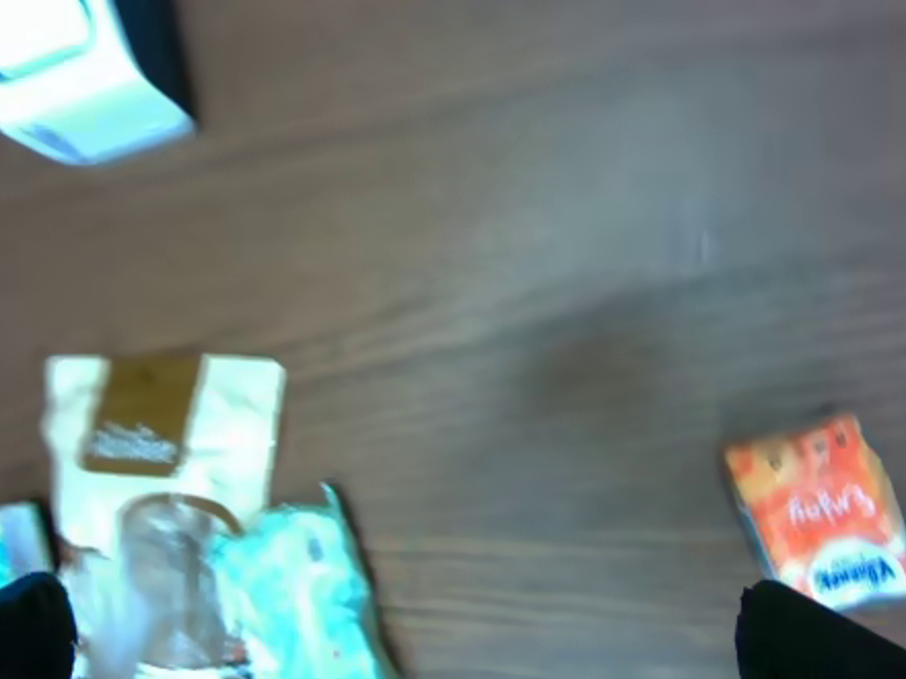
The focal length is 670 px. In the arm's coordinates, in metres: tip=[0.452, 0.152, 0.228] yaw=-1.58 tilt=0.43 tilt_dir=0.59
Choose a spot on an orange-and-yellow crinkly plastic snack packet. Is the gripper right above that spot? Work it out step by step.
Orange-and-yellow crinkly plastic snack packet: pixel (818, 503)
Going straight down, the gripper lands at: (546, 402)
Offset right in the image ≈ 0.111 m
Offset up in the image ≈ -0.033 m
Image right, in the arm's axes = (cos(yaw), sin(yaw)) = (cos(-1.58), sin(-1.58)) = (-0.009, -1.000)
Image up, in the arm's axes = (-sin(yaw), cos(yaw)) = (1.000, -0.009)
Move = offset right × image right + offset up × image up = 0.111 × (-0.009, -1.000) + (-0.033) × (1.000, -0.009) = (-0.034, -0.111) m
Goal = tip + move = (0.452, 0.152) + (-0.034, -0.111) = (0.418, 0.041) m
Length of the move = √((-0.034)² + (-0.111)²) = 0.116 m
Lined up (within 0.02 m)? 0.116 ≥ 0.02, so no
